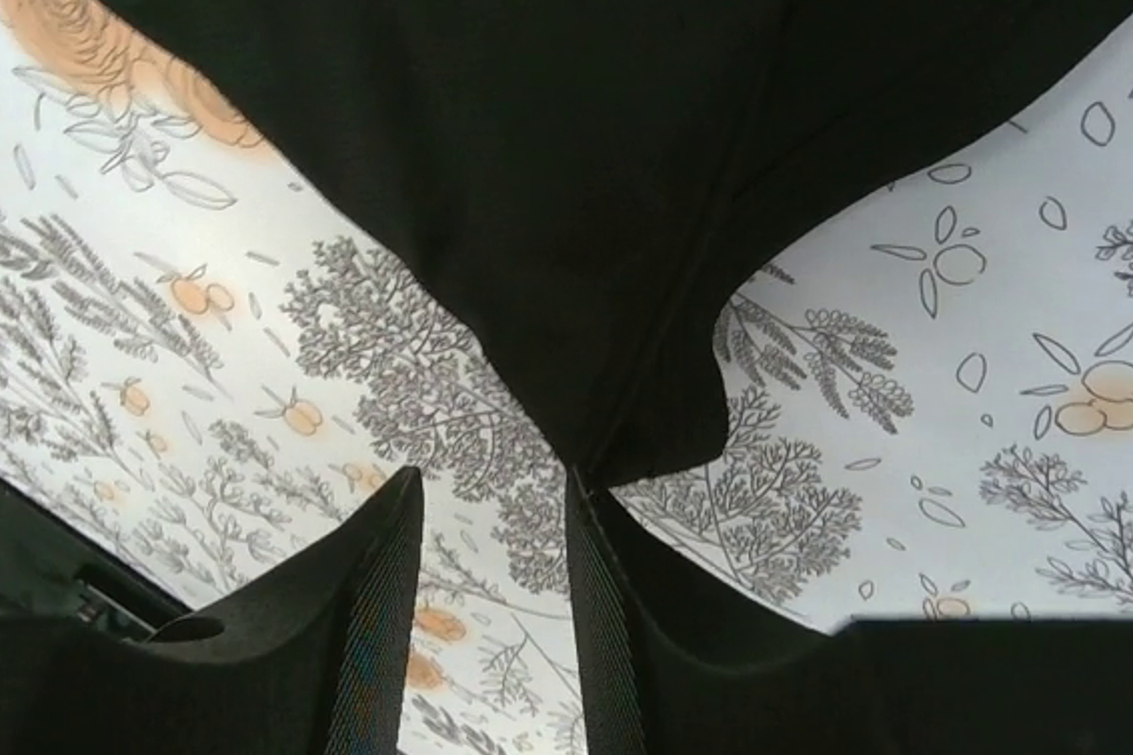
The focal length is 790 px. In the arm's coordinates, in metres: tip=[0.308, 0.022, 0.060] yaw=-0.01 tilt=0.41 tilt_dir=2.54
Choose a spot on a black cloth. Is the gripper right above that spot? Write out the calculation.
Black cloth: at (585, 103)
Going straight down, the gripper lands at: (549, 377)
Offset right in the picture ≈ 0.004 m
Offset up in the picture ≈ 0.061 m
Picture right, in the arm's axes = (cos(yaw), sin(yaw)) = (cos(-0.01), sin(-0.01)) = (1.000, -0.010)
Picture up, in the arm's axes = (-sin(yaw), cos(yaw)) = (0.010, 1.000)
Move = offset right · picture right + offset up · picture up = 0.004 · (1.000, -0.010) + 0.061 · (0.010, 1.000) = (0.005, 0.061) m
Target = tip + move = (0.308, 0.022) + (0.005, 0.061) = (0.313, 0.083) m
Distance to move = √(0.005² + 0.061²) = 0.061 m
Lined up (within 0.02 m)? 0.061 ≥ 0.02, so no
